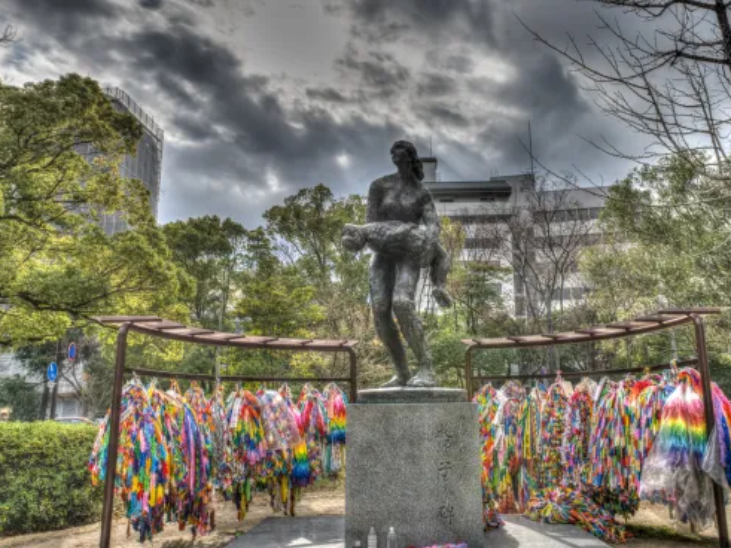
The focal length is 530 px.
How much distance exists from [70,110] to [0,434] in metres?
6.15

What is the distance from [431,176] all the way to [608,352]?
13797 millimetres

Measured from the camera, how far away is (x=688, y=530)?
17.8 ft

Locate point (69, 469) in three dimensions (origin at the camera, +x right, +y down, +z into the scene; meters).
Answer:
(-3.89, 2.59, 7.34)

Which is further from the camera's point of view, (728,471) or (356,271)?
(356,271)

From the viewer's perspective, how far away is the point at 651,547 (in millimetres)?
4912

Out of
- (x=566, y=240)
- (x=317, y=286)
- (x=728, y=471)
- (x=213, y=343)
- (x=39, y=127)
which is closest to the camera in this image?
(x=728, y=471)

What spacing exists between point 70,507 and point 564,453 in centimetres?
634

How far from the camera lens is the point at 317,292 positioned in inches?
780

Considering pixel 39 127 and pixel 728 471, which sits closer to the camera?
pixel 728 471

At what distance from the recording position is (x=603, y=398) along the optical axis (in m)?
5.64

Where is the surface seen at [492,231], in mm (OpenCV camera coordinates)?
(4789, -1599, 19660)

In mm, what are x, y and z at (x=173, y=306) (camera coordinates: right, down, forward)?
(-4532, 756, 12973)

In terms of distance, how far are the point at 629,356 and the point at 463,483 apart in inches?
613

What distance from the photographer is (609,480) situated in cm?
538

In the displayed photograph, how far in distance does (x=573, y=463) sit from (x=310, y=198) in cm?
2042

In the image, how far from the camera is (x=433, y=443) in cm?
450

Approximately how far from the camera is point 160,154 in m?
30.5

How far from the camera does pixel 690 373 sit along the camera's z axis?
478 centimetres

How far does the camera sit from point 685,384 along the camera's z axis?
478 centimetres

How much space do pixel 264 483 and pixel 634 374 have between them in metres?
4.61

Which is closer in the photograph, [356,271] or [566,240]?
[566,240]

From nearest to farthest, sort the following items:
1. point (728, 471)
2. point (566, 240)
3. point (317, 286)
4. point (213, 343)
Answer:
1. point (728, 471)
2. point (213, 343)
3. point (566, 240)
4. point (317, 286)
